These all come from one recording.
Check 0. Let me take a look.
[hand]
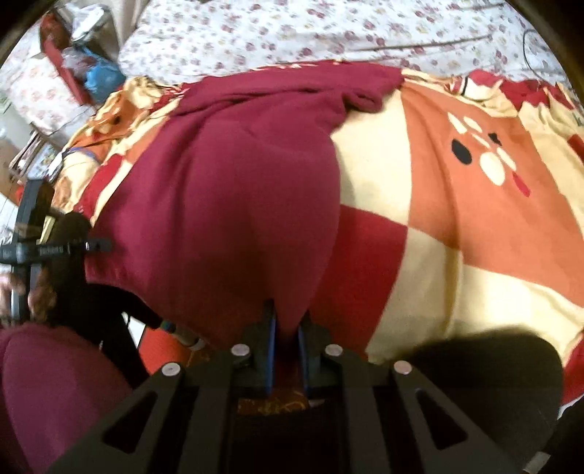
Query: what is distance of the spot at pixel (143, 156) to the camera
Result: Around 29.6 centimeters.
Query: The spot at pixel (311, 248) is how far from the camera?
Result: That's 13.3 centimeters.
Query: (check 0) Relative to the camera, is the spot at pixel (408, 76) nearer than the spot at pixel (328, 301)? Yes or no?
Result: No
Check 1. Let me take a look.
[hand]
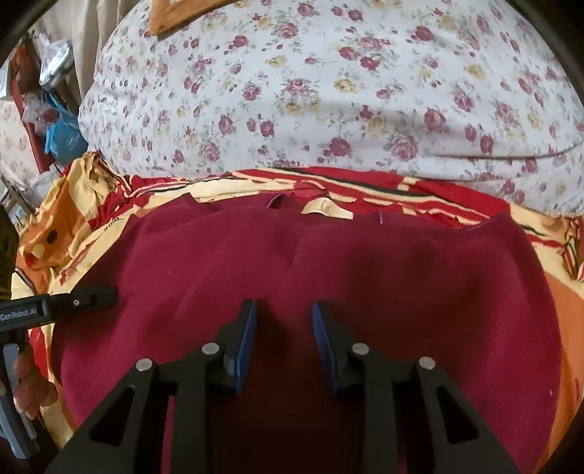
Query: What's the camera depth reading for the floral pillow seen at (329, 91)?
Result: Depth: 20.0 centimeters.
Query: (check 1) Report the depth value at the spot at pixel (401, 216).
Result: That's 16.3 centimeters.
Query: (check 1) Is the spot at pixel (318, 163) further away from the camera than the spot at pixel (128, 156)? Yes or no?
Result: No
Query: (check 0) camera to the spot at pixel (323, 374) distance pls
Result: The spot at pixel (323, 374) sits about 6.8 centimeters away.
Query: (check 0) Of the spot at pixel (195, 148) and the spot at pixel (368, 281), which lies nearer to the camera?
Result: The closer one is the spot at pixel (368, 281).
